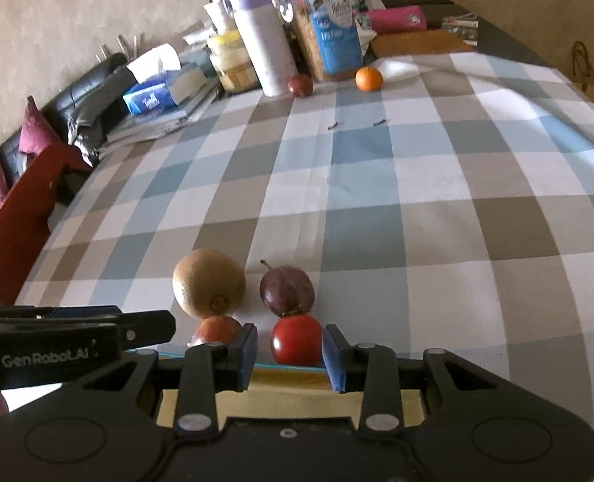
- Is pixel (461,317) nearer to the camera than the black sofa @ (81,87), or the other way round?
A) the black sofa @ (81,87)
B) pixel (461,317)
- B
- What's the camera's distance to the checked tablecloth @ (410,186)?
A) 165 millimetres
B) 273 millimetres
C) 745 millimetres
D) 451 millimetres
- B
- How far does pixel (151,24) lie from the point of view of this shot?
A) 1347 millimetres
B) 2085 millimetres
- A
- Which is farther away in this picture, pixel (374,200) or pixel (277,154)?
A) pixel (277,154)
B) pixel (374,200)
- A
